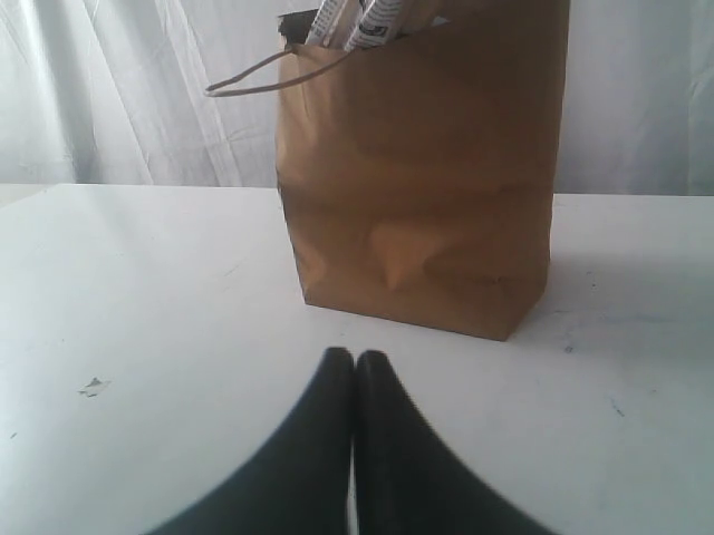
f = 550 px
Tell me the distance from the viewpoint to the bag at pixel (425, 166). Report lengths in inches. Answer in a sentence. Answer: The depth of the bag at pixel (425, 166) is 17.0 in.
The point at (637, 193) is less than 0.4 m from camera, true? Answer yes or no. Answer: no
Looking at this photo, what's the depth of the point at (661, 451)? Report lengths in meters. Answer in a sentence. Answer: In camera coordinates, the point at (661, 451) has a depth of 0.341 m.
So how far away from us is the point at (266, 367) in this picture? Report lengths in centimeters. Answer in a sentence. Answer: The estimated depth of the point at (266, 367) from the camera is 49.5 cm.
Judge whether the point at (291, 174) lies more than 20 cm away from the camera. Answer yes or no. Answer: yes
